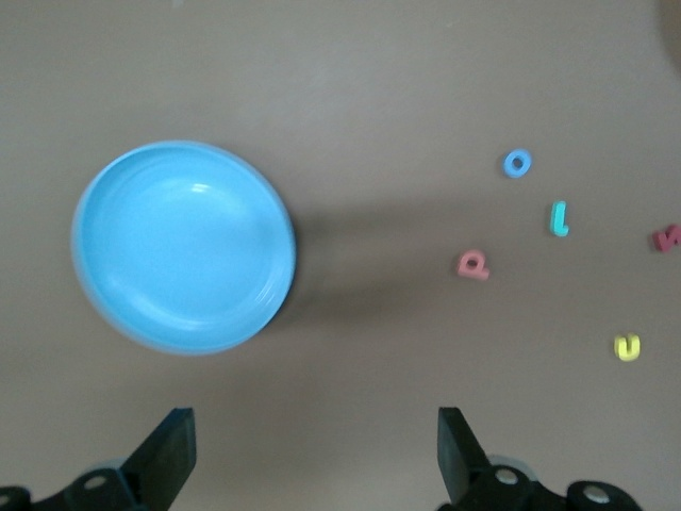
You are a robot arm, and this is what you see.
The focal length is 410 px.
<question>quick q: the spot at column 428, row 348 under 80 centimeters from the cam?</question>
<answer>yep</answer>
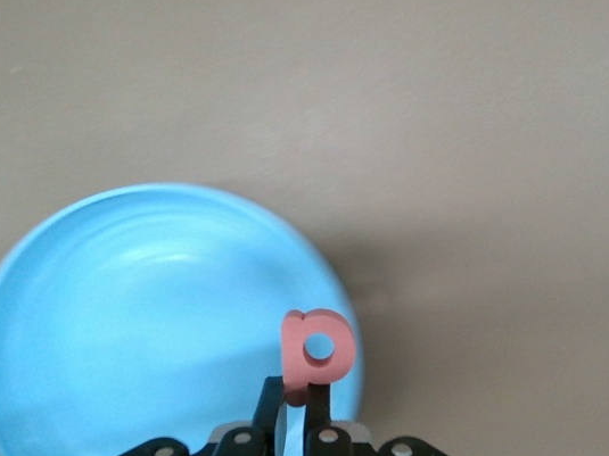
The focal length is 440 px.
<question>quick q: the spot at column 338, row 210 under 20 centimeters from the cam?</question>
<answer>nope</answer>
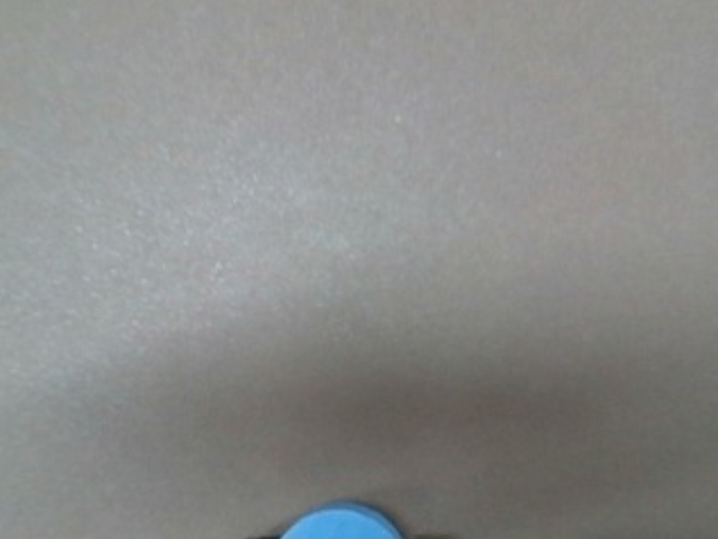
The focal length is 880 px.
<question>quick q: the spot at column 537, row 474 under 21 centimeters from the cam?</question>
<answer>yep</answer>
